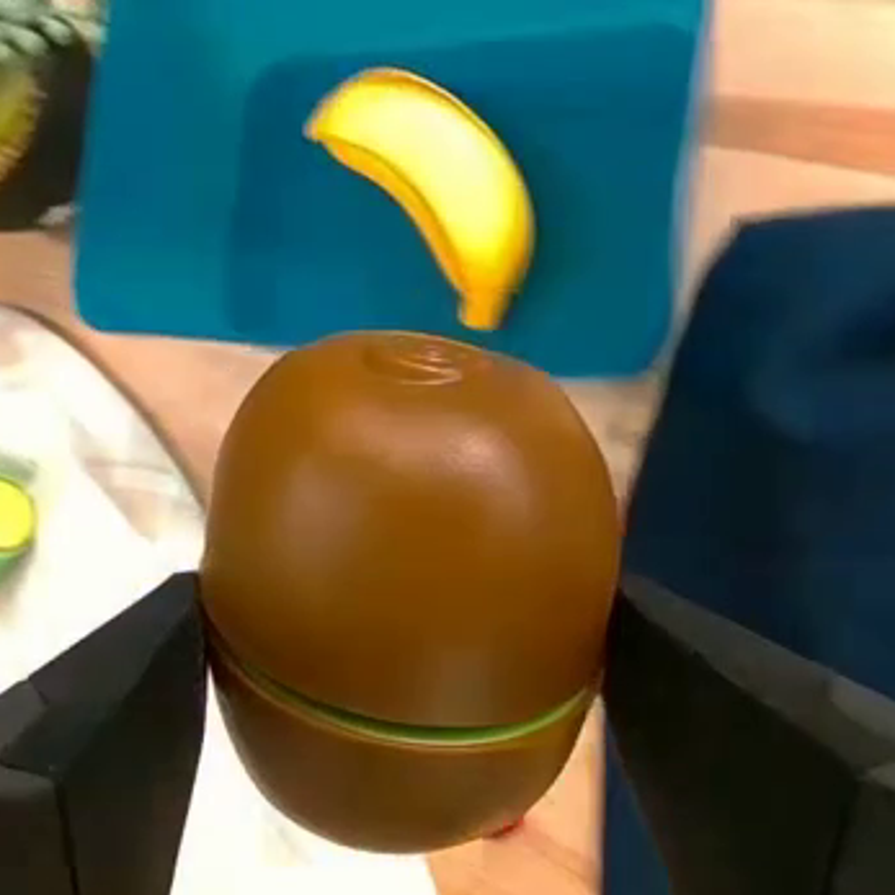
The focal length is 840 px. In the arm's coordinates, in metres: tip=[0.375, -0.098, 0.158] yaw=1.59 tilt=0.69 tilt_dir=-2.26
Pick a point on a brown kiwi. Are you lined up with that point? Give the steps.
Brown kiwi: at (411, 620)
Where the gripper would land if lowered straight down: (415, 607)
Gap right in the picture ≈ 0.011 m
Gap up in the picture ≈ 0.001 m
Picture right, in the arm's axes = (cos(yaw), sin(yaw)) = (cos(1.59), sin(1.59)) = (-0.019, 1.000)
Picture up, in the arm's axes = (-sin(yaw), cos(yaw)) = (-1.000, -0.019)
Move = gap right · picture right + gap up · picture up = 0.011 · (-0.019, 1.000) + 0.001 · (-1.000, -0.019) = (-0.001, 0.011) m
Target = tip + move = (0.375, -0.098) + (-0.001, 0.011) = (0.374, -0.087) m
Distance to move = √((-0.001)² + 0.011²) = 0.011 m
Lined up (within 0.02 m)? 0.011 < 0.02, so yes
